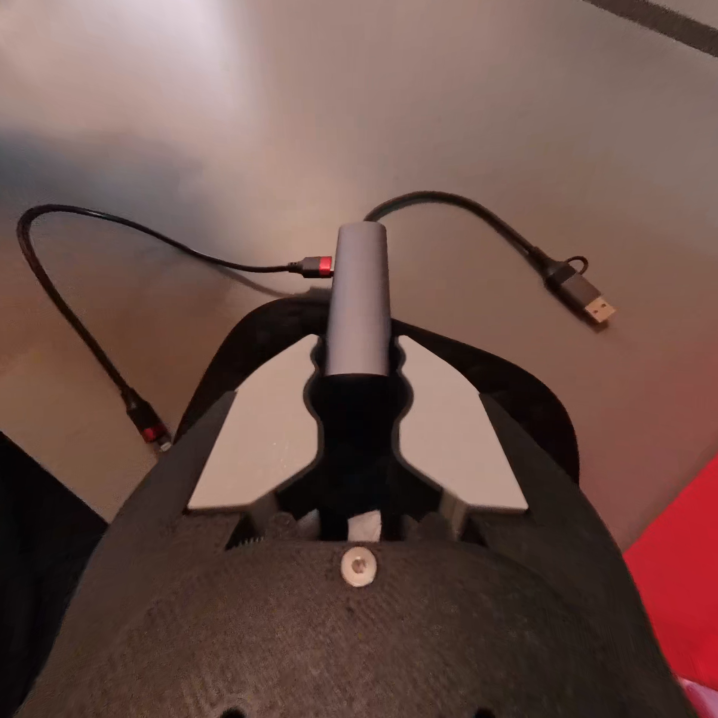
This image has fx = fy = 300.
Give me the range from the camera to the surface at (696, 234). approximately 20.8 cm
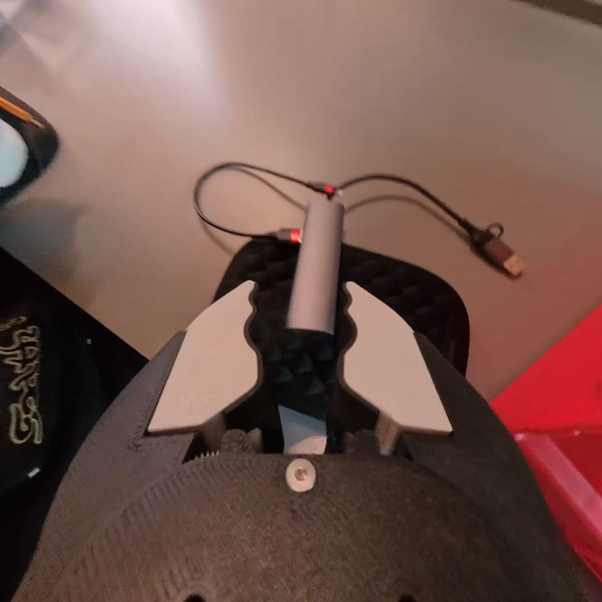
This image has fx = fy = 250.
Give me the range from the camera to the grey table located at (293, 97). approximately 26.6 cm
